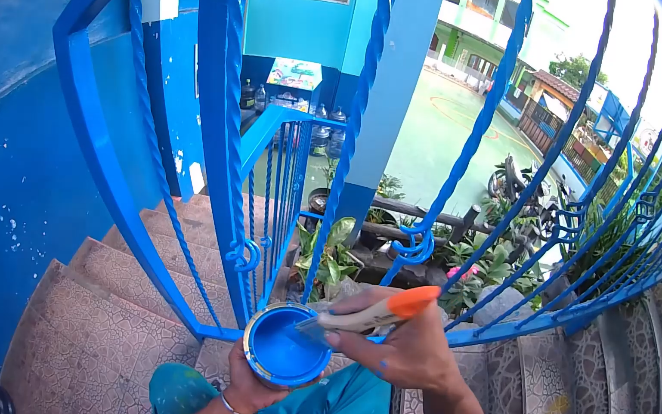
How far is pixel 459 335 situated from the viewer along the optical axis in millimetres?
561

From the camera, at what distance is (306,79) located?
3.384m

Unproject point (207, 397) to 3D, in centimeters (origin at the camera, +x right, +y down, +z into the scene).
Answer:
(-21.3, 33.9, 34.0)

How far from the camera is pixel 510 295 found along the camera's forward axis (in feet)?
2.505

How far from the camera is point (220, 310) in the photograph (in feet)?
4.017

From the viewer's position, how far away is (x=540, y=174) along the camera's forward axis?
227 mm

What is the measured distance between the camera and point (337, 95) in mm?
4533

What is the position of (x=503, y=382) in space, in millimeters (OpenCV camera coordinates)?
(531, 507, 531)

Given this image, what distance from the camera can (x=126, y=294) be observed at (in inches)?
44.31

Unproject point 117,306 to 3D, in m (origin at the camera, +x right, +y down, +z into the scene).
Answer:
(-1.042, 0.484, 0.912)

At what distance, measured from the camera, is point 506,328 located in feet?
1.746

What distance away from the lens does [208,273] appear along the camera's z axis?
149.3cm
